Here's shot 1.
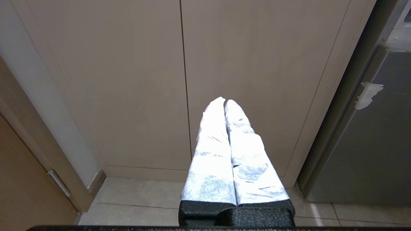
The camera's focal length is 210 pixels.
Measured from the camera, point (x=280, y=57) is 59.7 cm away.
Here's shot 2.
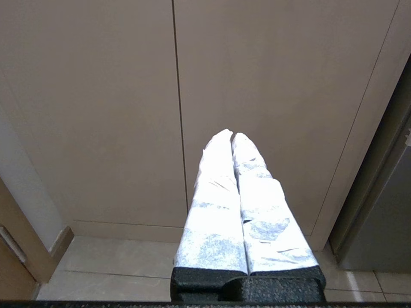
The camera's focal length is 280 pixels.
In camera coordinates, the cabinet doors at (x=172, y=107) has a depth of 67.8 cm.
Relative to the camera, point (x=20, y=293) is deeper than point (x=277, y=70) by 20.7 cm.
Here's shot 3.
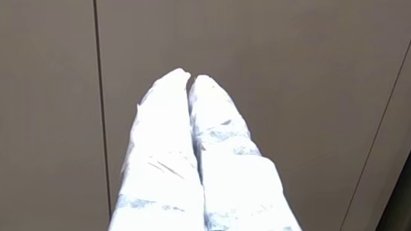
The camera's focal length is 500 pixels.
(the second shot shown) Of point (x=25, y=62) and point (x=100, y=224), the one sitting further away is point (x=100, y=224).
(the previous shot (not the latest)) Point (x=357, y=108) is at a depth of 62.9 cm.
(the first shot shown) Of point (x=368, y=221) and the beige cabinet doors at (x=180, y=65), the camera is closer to the beige cabinet doors at (x=180, y=65).
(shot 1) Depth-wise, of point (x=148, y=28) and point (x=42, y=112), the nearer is point (x=148, y=28).
